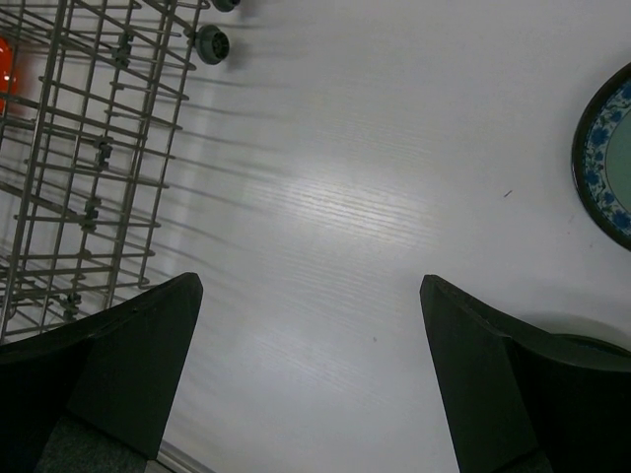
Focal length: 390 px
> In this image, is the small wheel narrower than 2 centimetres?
no
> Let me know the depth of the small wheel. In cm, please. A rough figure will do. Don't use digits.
thirty-six centimetres
